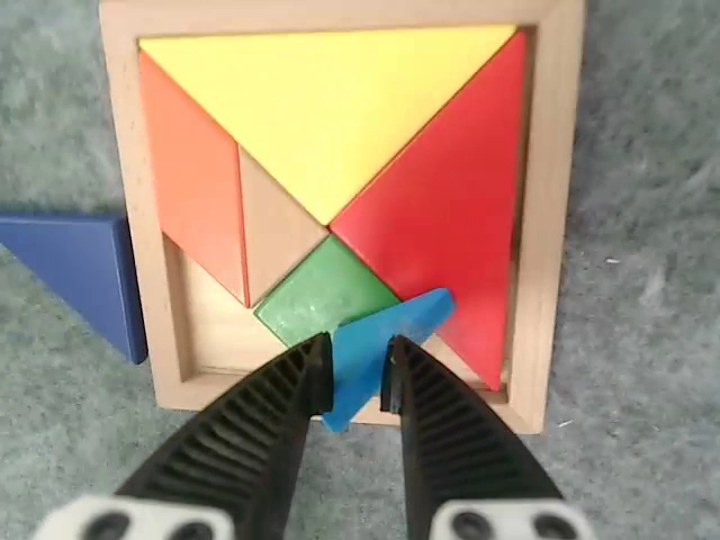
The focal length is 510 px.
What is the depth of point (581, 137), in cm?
14.0
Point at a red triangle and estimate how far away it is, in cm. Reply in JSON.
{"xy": [455, 219], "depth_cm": 14.5}
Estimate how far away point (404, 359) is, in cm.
11.9
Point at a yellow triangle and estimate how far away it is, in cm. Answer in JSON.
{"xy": [327, 101], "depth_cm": 14.2}
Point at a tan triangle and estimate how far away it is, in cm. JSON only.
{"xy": [276, 219], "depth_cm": 15.4}
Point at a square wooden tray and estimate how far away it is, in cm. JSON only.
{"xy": [541, 224], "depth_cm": 14.4}
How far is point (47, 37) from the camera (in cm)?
15.5
